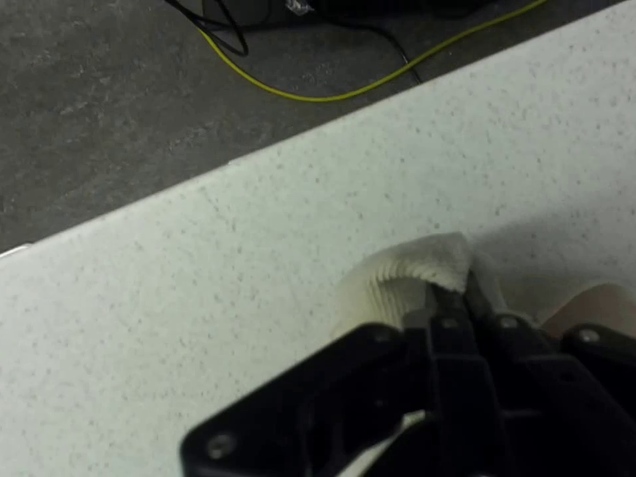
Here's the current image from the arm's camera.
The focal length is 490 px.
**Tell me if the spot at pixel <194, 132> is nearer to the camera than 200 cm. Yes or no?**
yes

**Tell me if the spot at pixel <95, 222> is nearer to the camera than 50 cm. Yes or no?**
yes

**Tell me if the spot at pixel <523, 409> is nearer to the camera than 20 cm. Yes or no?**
yes

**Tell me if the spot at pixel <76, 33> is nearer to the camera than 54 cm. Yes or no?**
no

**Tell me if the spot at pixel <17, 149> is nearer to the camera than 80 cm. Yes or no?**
no

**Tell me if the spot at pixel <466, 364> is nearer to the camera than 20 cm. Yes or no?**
yes

